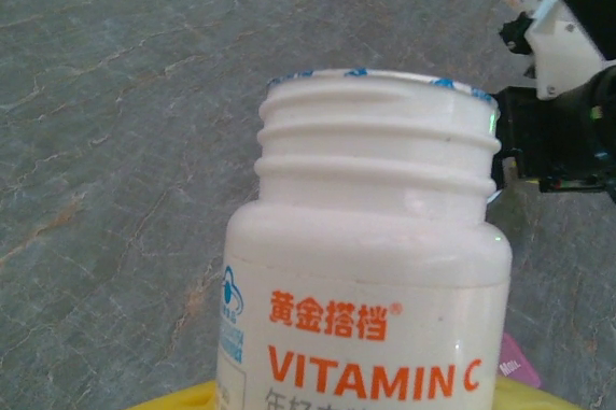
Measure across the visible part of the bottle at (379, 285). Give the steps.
Physical size ≈ 4.1 cm
Opposite edges: (223, 276), (509, 293)
Size in pixels = √((509 − 223)² + (293 − 276)²) = 287 px
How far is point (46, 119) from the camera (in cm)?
29.7
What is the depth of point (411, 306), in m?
0.050
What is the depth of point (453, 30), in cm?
50.5
